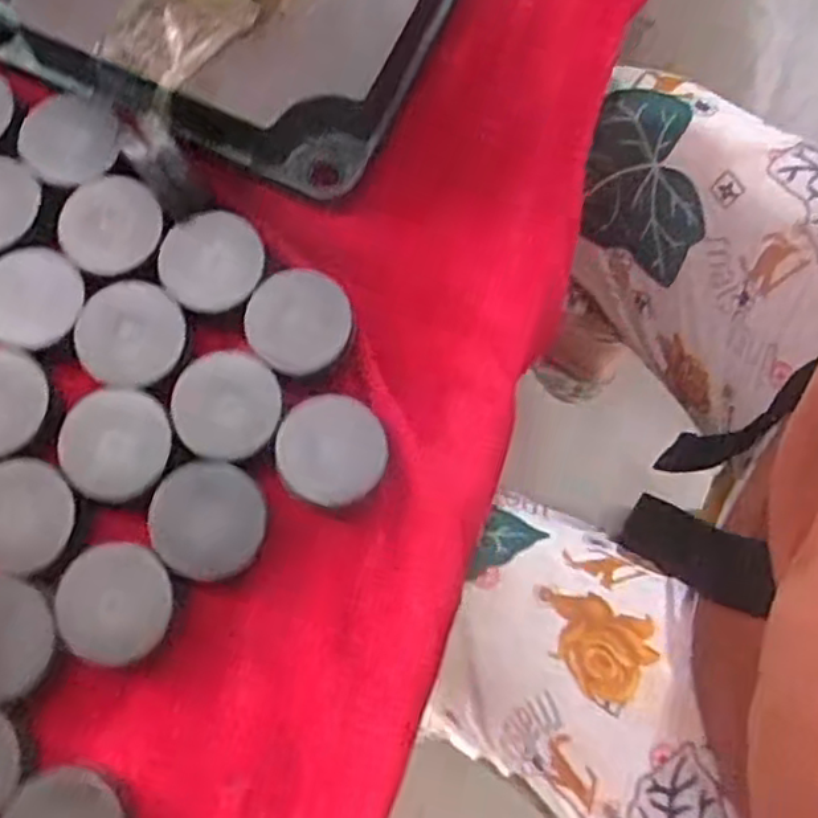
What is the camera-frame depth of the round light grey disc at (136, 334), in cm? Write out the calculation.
Opposite edges: (73, 334), (186, 334)
Physical span across the line of sight ≈ 3.4 cm
Apparent span = 186 - 73 = 113 px
Focal length ≈ 850 px
Distance = focal length · physical span / apparent span = 850 · 3.4 / 113 = 25.6 cm
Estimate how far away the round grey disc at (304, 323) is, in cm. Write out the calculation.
Opposite edges: (243, 322), (352, 322)
Physical span across the line of sight ≈ 3.3 cm
Apparent span = 352 - 243 = 109 px
Distance = focal length · physical span / apparent span = 850 · 3.3 / 109 = 25.7 cm
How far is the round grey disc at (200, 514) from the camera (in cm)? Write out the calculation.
Opposite edges: (208, 461), (208, 582)
Physical span across the line of sight ≈ 3.5 cm
Apparent span = 582 - 461 = 121 px
Distance = focal length · physical span / apparent span = 850 · 3.5 / 121 = 24.6 cm
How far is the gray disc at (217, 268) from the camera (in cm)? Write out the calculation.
Opposite edges: (156, 262), (265, 262)
Physical span across the line of sight ≈ 3.4 cm
Apparent span = 265 - 156 = 109 px
Distance = focal length · physical span / apparent span = 850 · 3.4 / 109 = 26.5 cm
